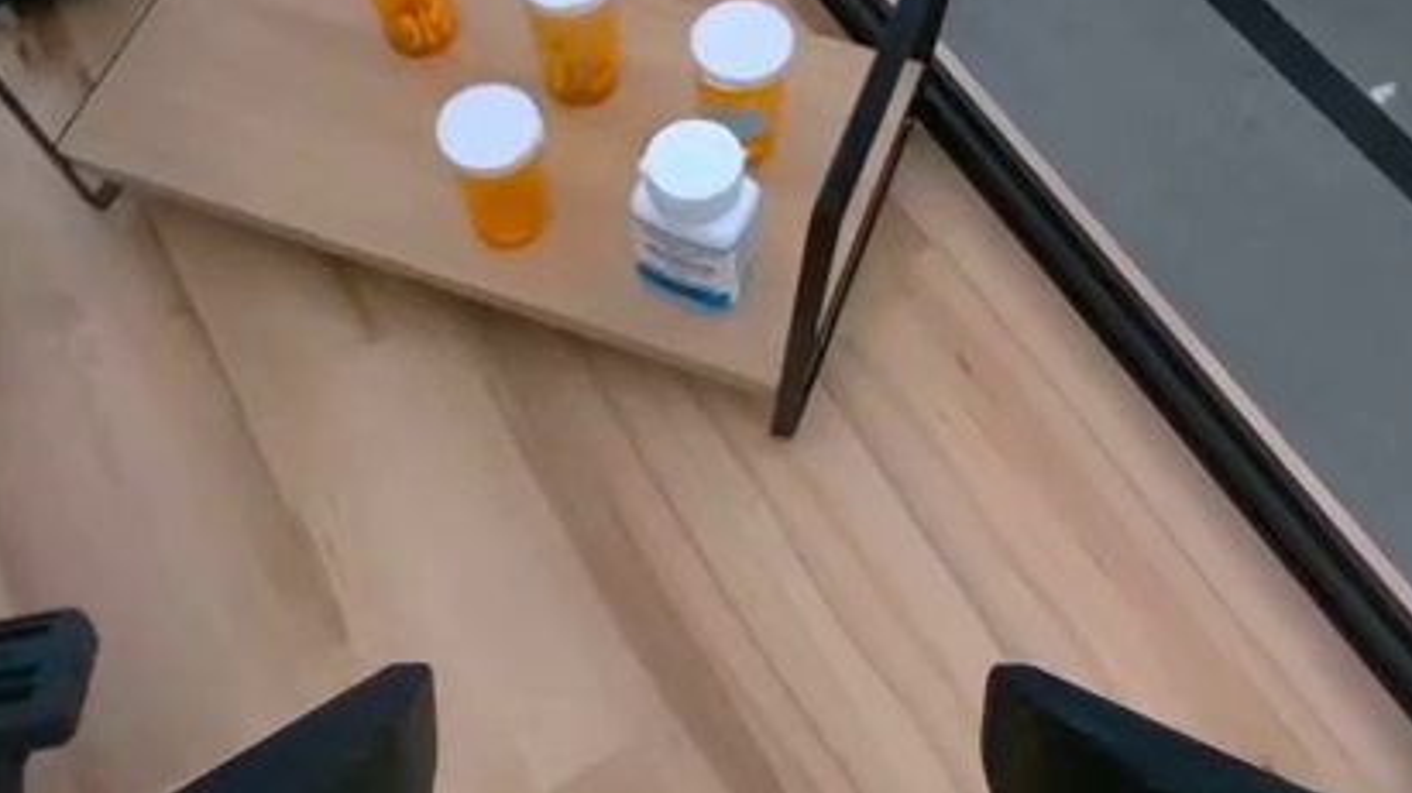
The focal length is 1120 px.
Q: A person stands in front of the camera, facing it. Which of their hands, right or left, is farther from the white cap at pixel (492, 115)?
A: left
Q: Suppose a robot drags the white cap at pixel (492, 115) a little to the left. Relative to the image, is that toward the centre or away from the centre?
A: away from the centre
